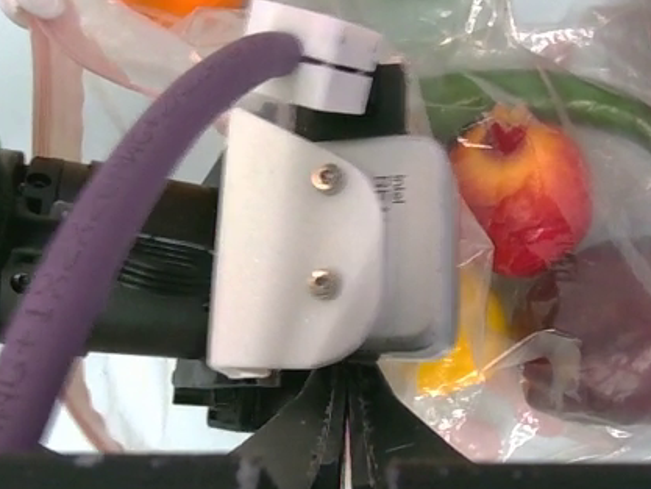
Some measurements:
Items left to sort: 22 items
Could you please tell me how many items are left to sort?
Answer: 22 items
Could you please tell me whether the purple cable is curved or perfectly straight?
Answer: The purple cable is curved.
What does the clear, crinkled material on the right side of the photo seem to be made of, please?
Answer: It seems to be made of thin, transparent plastic.
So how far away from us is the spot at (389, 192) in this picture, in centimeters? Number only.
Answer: 11.4
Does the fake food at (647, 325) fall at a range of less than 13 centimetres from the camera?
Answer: No.
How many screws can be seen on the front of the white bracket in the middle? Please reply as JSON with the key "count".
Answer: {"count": 2}
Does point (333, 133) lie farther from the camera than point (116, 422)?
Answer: No.
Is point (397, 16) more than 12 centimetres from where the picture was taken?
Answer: Yes.
